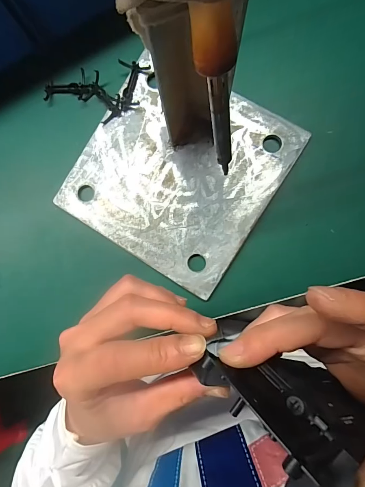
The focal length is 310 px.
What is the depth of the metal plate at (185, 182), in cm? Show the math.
Opposite edges: (236, 92), (133, 255)
Real size ~ 19.9 cm
Size in the image = sqrt((236 - 133)**2 + (255 - 92)**2) = 193 px
Depth = focal length * real size / size in the image = 310 * 19.9 / 193 = 32.0 cm
